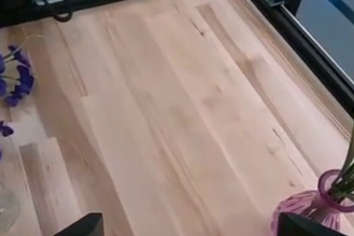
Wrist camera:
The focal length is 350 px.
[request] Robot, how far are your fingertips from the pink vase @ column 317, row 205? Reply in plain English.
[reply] Estimated at 220 millimetres.
